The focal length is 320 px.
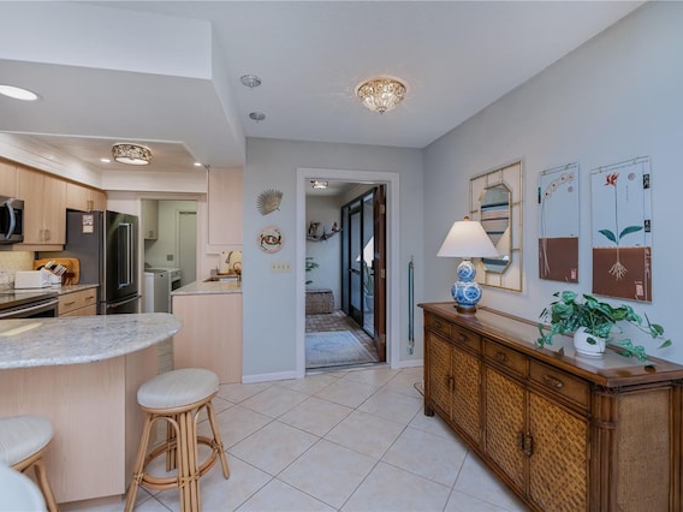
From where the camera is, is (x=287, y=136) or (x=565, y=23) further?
(x=287, y=136)

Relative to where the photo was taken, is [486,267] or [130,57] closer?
[130,57]

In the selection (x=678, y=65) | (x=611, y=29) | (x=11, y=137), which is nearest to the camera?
(x=678, y=65)

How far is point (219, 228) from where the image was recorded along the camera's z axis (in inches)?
135

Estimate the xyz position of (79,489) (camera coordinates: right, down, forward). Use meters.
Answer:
(-1.33, 1.19, 1.67)

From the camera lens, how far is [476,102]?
8.16ft

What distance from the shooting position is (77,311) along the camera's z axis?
3.60m

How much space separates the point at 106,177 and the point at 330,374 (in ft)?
13.6

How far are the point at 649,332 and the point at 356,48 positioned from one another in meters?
2.04

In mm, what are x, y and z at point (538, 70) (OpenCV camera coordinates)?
(1252, -1180, 2016)

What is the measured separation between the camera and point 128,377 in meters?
1.74

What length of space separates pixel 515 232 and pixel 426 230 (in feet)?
4.52

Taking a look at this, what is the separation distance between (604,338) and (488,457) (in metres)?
1.00

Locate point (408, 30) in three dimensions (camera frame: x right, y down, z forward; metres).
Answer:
(0.35, -1.18, 1.68)

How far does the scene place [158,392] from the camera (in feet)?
5.27

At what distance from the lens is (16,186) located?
323cm

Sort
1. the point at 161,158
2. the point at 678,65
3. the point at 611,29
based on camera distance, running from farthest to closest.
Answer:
the point at 161,158
the point at 611,29
the point at 678,65

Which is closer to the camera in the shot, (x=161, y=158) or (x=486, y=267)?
(x=486, y=267)

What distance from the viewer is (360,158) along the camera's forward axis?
351cm

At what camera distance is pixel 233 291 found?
10.9ft

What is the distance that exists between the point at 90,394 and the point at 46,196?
3.05m

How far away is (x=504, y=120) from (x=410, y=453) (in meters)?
2.45

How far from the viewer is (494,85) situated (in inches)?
87.6
